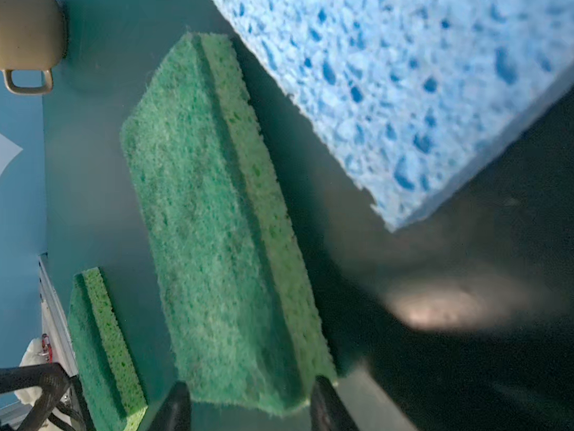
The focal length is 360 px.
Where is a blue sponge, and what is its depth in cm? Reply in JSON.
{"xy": [425, 18], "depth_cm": 6.5}
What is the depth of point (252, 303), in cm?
10.5
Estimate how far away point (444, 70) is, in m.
0.064
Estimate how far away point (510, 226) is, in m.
0.071
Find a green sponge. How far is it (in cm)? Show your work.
Pixel: (235, 287)
Opposite edges: (165, 58), (268, 411)
Size in the image = √((268 − 165)² + (411 − 58)²) = 368 px
Real size ≈ 11.5 cm
Depth = focal length × real size / size in the image = 360 × 11.5 / 368 = 11.2 cm
